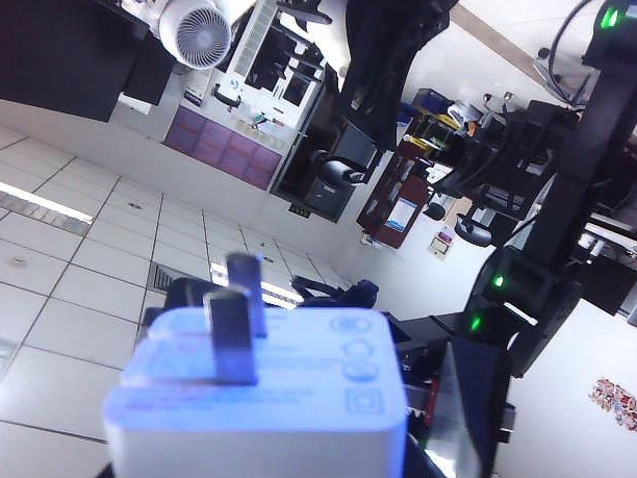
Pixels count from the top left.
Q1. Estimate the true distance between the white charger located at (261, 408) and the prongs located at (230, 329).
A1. 1.4 cm

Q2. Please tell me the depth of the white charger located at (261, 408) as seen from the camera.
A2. 7.3 cm

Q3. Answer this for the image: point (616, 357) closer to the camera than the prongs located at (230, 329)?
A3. no

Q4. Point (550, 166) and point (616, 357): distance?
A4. 135.4 cm

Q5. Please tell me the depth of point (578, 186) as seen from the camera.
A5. 44.4 cm

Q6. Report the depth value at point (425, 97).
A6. 495.5 cm

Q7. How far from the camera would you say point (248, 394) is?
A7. 7.6 cm

